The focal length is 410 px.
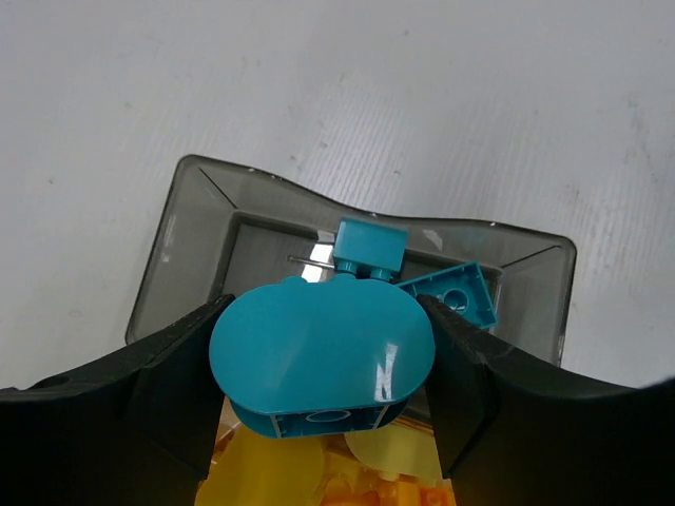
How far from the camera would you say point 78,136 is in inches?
9.27

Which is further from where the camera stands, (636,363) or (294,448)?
(636,363)

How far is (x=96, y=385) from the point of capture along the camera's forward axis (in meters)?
0.071

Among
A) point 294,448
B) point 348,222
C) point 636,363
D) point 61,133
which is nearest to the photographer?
point 294,448

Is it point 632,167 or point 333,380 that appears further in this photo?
point 632,167

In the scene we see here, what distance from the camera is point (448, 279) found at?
19.6cm

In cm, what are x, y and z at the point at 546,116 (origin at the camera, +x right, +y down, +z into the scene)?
(11.7, -8.1, 23.2)

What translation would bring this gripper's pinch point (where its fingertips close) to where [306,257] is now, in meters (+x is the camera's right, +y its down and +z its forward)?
(-0.012, -0.017, 0.072)

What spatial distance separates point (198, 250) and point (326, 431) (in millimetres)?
113

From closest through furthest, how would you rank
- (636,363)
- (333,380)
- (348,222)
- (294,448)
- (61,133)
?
(333,380)
(294,448)
(348,222)
(636,363)
(61,133)

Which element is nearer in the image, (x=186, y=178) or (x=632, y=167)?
(x=186, y=178)

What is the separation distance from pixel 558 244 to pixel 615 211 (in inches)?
1.51

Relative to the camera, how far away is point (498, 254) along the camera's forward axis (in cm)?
21.9

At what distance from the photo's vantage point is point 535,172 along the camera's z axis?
0.744 ft

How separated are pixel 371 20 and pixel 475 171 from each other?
110 mm

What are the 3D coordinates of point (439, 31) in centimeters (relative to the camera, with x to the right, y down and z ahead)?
(5.8, -13.5, 24.2)

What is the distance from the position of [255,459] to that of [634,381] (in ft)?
0.624

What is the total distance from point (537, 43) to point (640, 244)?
0.128 meters

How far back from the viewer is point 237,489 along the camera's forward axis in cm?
16.0

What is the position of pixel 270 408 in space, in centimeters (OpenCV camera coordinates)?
(-1.7, 3.6, 10.0)

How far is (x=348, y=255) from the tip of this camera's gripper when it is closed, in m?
0.043

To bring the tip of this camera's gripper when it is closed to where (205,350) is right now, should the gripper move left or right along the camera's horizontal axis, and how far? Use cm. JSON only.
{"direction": "left", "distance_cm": 3.1}

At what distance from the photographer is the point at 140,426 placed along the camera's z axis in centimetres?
7.8

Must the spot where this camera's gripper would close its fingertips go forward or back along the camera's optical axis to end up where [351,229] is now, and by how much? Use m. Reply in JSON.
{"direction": "forward", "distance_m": 0.039}

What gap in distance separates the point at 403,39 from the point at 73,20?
0.654 feet

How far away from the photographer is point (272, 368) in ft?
0.341

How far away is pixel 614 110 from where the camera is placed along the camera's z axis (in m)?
0.232
